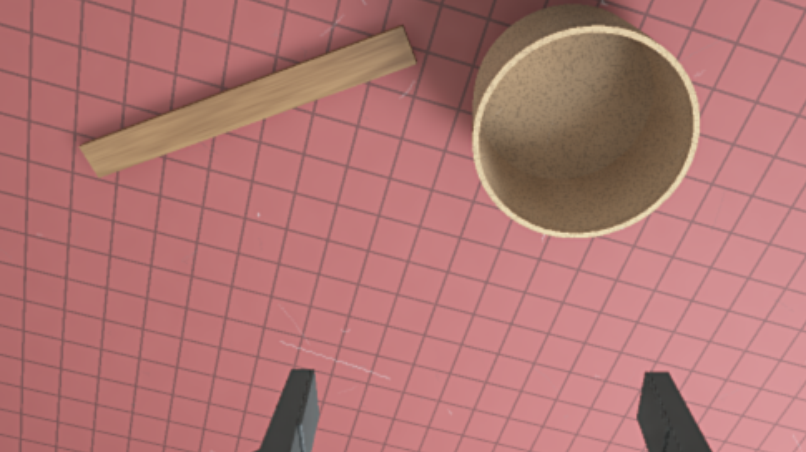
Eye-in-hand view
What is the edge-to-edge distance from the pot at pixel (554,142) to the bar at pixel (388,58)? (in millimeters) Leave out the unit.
34
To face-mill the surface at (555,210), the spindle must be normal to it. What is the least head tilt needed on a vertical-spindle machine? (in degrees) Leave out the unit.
88
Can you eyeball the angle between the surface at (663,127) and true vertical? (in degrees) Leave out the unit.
3
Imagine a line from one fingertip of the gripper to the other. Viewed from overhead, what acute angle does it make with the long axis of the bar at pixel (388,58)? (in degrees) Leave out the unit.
20
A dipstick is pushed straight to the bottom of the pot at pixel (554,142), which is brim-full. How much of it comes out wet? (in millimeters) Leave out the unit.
62
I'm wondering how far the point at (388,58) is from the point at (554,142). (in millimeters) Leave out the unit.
105
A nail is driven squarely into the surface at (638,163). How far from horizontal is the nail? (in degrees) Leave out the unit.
3
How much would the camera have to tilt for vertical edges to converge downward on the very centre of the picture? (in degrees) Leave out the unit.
28
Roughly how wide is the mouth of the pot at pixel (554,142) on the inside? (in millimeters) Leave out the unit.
102
